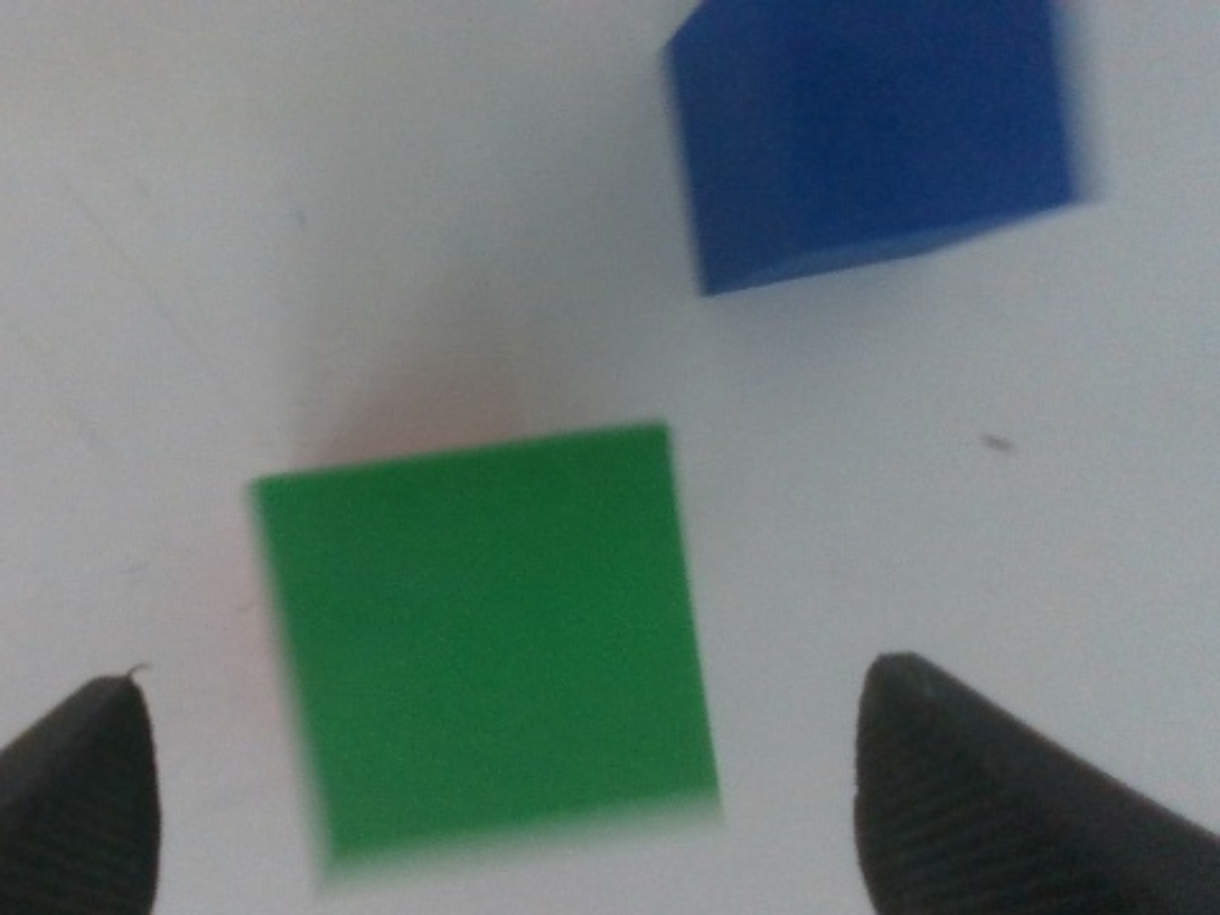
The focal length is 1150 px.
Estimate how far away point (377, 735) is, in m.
0.141
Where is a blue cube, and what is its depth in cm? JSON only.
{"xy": [870, 128], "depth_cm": 18.5}
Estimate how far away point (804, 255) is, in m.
0.188
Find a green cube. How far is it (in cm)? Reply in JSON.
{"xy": [489, 634], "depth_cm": 14.3}
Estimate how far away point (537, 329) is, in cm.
23.2
